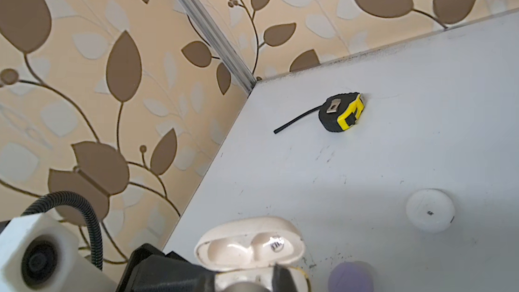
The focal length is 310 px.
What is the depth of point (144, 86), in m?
0.74
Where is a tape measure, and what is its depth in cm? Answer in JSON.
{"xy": [341, 109], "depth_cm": 55.1}
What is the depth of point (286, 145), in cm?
63.5
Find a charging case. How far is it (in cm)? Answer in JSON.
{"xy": [241, 249], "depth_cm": 11.8}
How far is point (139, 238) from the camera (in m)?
0.69
